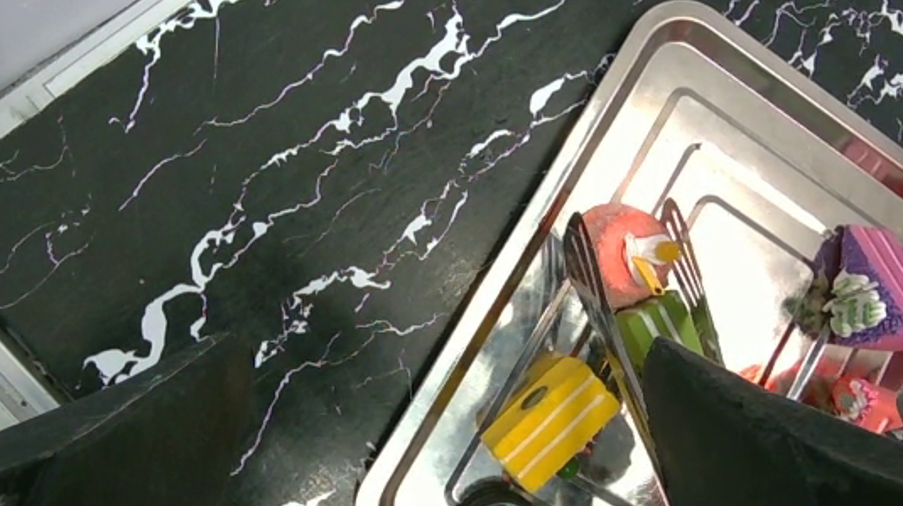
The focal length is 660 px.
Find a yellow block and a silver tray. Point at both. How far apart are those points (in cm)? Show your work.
Yellow block: pixel (562, 405), depth: about 32.7 cm
Silver tray: pixel (697, 118), depth: about 37.3 cm
Offset in the image plane: about 17.4 cm
Depth offset = 37.3 - 32.7 = 4.6 cm
Total distance = sqrt(offset in the image plane^2 + depth offset^2) = sqrt(17.4^2 + 4.6^2) = 18.0 cm
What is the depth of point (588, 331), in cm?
36.0
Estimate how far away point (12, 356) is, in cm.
31.6
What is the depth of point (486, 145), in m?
0.35
